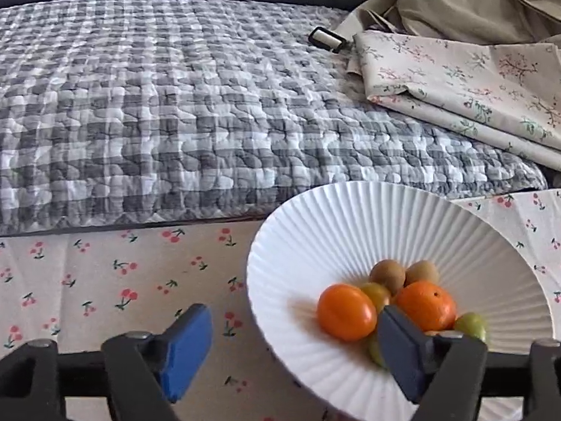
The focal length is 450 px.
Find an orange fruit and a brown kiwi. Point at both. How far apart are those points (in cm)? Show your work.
Orange fruit: at (346, 310), depth ~ 26.1 cm
Brown kiwi: at (389, 272), depth ~ 30.5 cm
Difference across the image ~ 3.9 cm
Depth difference = 30.5 - 26.1 = 4.4 cm
Straight-line distance = sqrt(difference across the image**2 + depth difference**2) = sqrt(3.9**2 + 4.4**2) = 5.9 cm
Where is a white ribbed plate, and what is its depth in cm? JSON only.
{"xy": [329, 234], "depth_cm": 33.2}
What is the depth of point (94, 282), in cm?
30.3
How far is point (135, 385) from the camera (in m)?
0.077
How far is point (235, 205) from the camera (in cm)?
36.3
